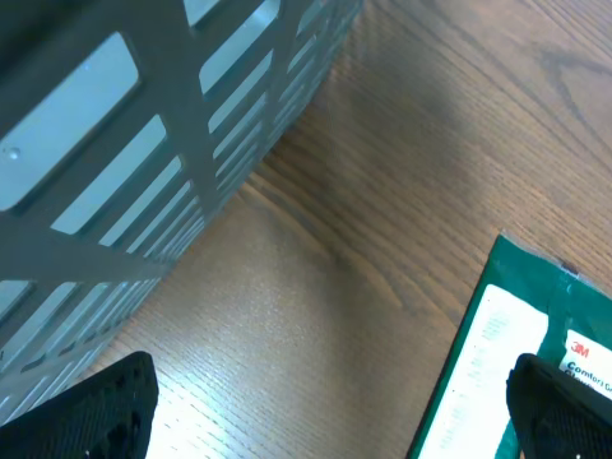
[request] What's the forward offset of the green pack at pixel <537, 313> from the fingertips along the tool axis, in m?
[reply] 0.175 m.
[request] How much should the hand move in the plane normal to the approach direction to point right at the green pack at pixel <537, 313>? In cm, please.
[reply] 15.3 cm right; 11.6 cm down.
